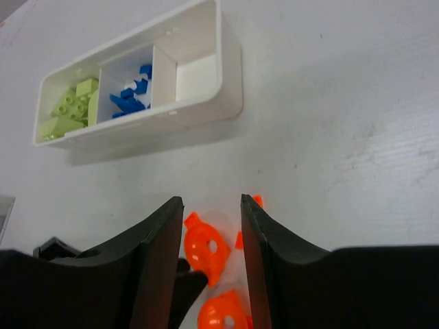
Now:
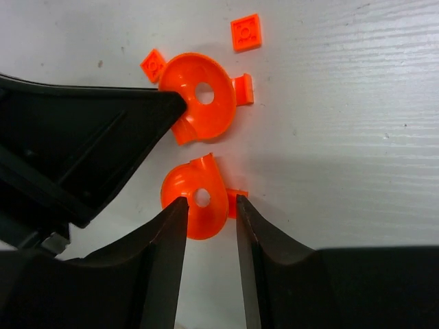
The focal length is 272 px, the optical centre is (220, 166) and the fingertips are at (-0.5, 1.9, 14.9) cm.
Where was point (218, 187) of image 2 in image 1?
[240, 315]
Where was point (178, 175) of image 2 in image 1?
[210, 306]
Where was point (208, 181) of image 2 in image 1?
[232, 310]
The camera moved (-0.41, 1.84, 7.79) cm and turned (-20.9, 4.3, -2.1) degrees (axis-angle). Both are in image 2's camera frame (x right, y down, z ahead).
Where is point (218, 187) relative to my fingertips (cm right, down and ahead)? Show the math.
Match in image 1: (240, 315)
Lens distortion: small, but there's too little parallax to triangulate reliably
Depth by eye ≈ 16.0 cm
Right of the camera = (x - centre x) * depth / focal length = (218 - 220) * 16.0 / 272 = -0.1 cm
Down from the camera = (y - centre y) * depth / focal length = (187 - 166) * 16.0 / 272 = 1.2 cm
Offset = (right, down, depth) - fingertips = (-0.1, 1.2, 16.0) - (-0.5, 1.9, 14.9) = (0.4, -0.7, 1.1) cm
Would the fingertips close on that exact spot? maybe
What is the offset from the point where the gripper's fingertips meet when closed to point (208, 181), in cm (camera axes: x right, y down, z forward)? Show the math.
Match in image 1: (232, 310)
Lens distortion: small, but there's too little parallax to triangulate reliably
Depth by eye ≈ 16.1 cm
Right of the camera = (x - centre x) * depth / focal length = (208 - 220) * 16.1 / 272 = -0.7 cm
Down from the camera = (y - centre y) * depth / focal length = (181 - 166) * 16.1 / 272 = 0.9 cm
Offset = (right, down, depth) - fingertips = (-0.7, 0.9, 16.1) - (-0.5, 1.9, 14.9) = (-0.2, -1.0, 1.2) cm
Would the fingertips close on that exact spot? no
